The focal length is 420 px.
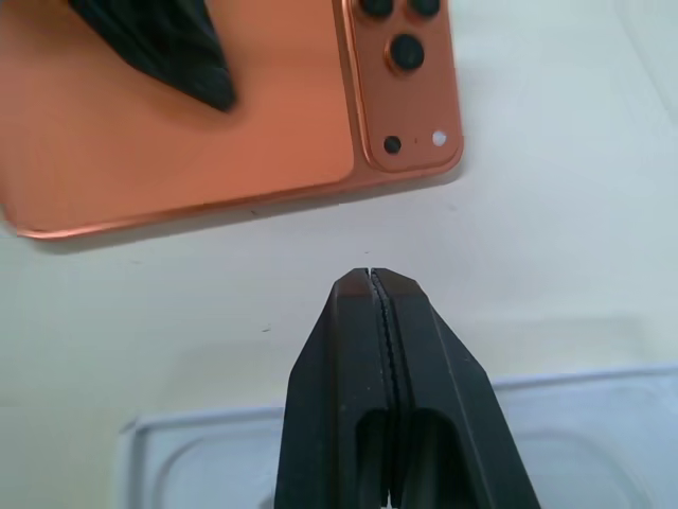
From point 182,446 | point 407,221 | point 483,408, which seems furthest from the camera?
point 407,221

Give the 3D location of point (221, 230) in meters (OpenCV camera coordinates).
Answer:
(-0.043, -0.009, 0.161)

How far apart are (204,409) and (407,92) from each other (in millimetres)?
139

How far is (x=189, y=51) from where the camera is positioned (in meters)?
0.13

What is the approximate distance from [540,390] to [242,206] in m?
0.13

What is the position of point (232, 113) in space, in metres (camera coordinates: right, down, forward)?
(-0.037, -0.051, 0.151)

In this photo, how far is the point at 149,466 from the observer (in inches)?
4.91

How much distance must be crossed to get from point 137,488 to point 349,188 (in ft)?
0.41

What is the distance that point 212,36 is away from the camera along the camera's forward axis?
13.4 centimetres

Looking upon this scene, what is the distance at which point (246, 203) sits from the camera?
159mm

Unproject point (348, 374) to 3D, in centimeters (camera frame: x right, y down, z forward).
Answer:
(0.2, 1.8, 6.1)

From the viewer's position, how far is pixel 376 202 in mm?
179

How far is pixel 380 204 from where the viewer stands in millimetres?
179

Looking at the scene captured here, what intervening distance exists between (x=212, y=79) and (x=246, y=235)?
5.7cm

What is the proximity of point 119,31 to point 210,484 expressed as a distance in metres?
0.14

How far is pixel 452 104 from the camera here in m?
0.17

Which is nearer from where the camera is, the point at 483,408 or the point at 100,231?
the point at 483,408

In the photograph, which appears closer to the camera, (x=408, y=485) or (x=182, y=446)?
(x=408, y=485)

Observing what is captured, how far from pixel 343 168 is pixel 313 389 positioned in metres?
0.12

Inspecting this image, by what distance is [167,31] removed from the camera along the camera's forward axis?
0.13m

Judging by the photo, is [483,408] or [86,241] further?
[86,241]

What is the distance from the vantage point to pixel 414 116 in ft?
0.56

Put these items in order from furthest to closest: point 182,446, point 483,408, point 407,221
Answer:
point 407,221, point 182,446, point 483,408
